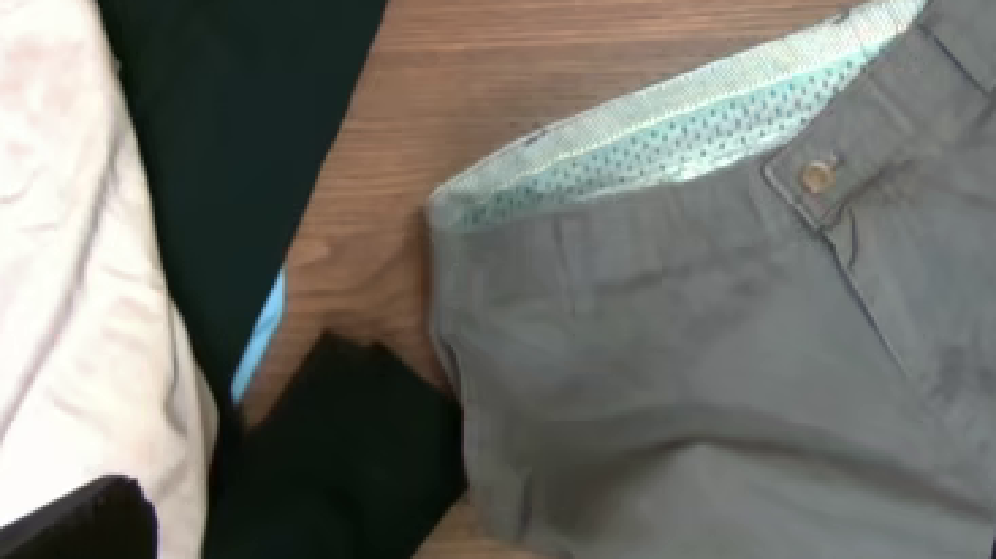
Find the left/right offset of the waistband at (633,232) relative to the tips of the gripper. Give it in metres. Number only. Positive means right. 0.026
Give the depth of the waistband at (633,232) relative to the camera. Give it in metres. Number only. 0.420
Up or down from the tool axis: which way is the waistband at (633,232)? down
